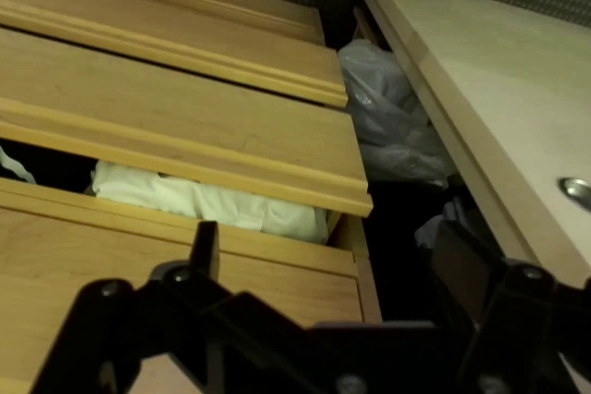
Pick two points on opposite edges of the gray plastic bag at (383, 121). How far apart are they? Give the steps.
True size ≈ 31.9 cm
Edge pixels: (344, 48), (415, 180)
Apparent size = sqrt((415 - 344)^2 + (180 - 48)^2) = 150 px
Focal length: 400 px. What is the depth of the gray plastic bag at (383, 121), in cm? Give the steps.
Depth = focal length * true size / apparent size = 400 * 31.9 / 150 = 85.1 cm
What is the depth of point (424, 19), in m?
0.77
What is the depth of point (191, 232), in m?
0.46
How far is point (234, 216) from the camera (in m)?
0.47
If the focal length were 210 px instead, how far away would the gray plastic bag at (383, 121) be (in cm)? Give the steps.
Depth = focal length * true size / apparent size = 210 * 31.9 / 150 = 44.7 cm
